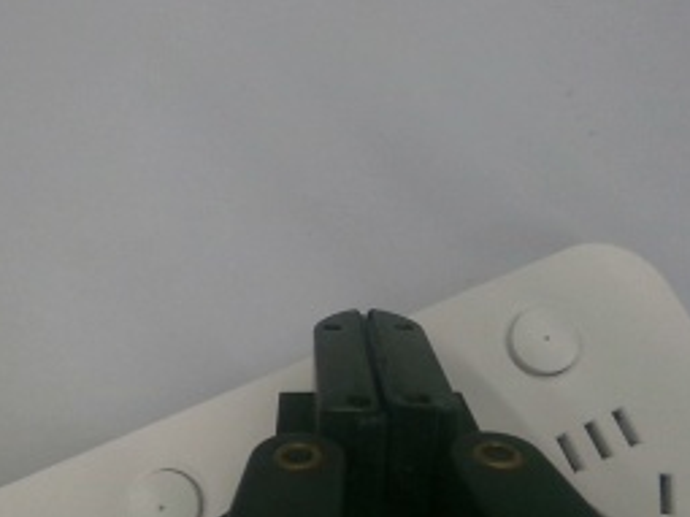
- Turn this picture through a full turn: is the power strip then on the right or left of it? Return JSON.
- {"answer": "right"}
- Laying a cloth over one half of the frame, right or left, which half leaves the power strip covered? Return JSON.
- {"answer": "right"}
